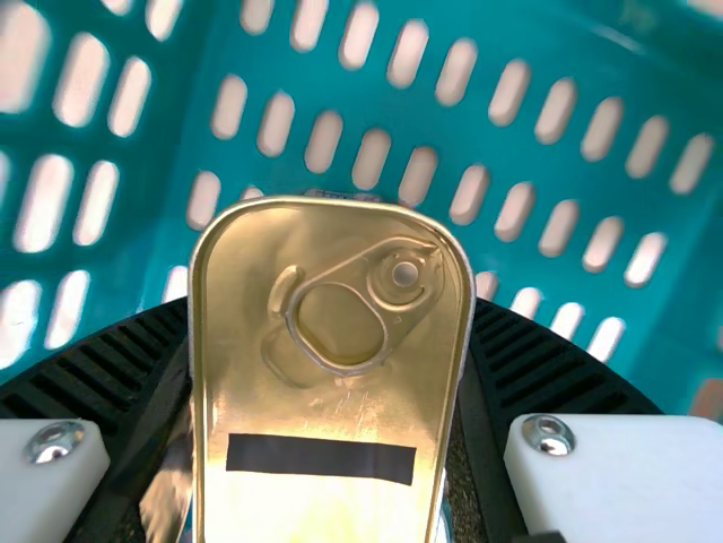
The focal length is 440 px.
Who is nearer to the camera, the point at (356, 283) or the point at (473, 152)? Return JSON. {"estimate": "point at (356, 283)"}
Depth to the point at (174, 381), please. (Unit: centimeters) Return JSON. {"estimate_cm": 9.0}
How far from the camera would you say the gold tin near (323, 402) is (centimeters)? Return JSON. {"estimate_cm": 9.5}
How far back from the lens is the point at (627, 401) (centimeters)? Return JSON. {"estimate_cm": 7.7}
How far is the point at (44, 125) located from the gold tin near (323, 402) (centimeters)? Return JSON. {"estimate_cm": 9.2}
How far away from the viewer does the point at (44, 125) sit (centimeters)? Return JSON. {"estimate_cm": 10.4}
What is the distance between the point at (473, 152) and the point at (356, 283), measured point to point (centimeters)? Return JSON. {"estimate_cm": 9.2}
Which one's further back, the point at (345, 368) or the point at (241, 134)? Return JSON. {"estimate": "point at (241, 134)"}
